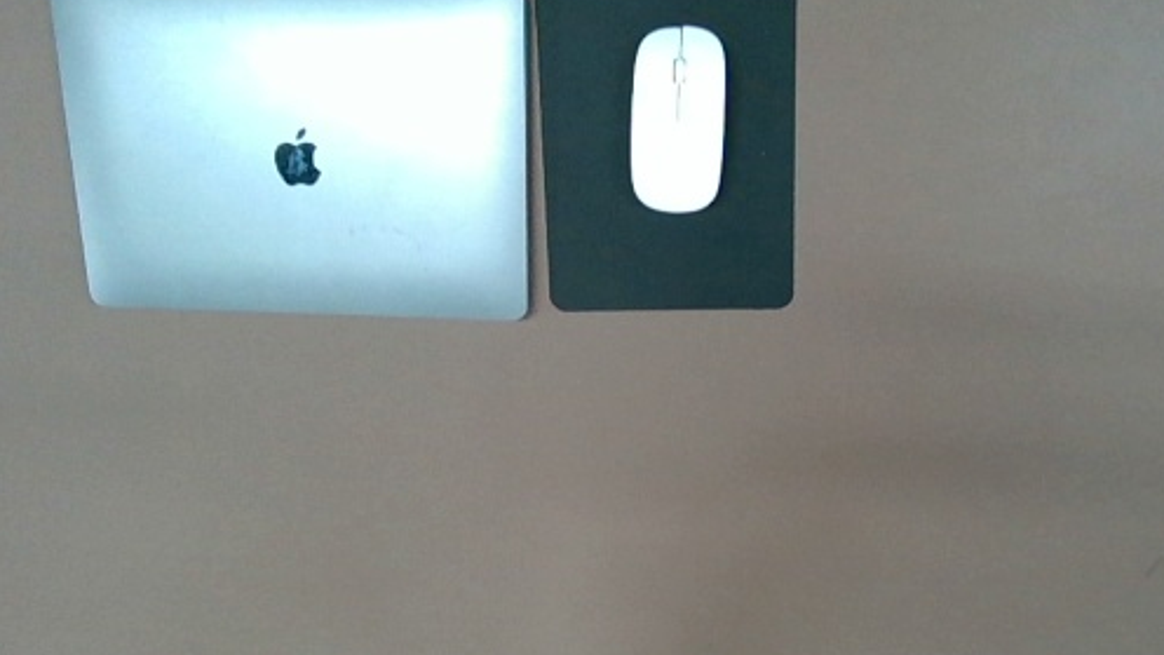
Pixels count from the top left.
**How far should the jaws open to grab the mouse near (x=679, y=62), in metres? No need to be exact. Tell me briefly.**
0.06 meters wide.

**What distance separates the mouse near (x=679, y=62) from the camera, in metres? No need to be exact. Tell me briefly.**
0.57 meters.

**Please tell me how long the mouse near (x=679, y=62) is. I need it in metres. No need to be exact. Tell me briefly.**
0.11 meters, roughly.

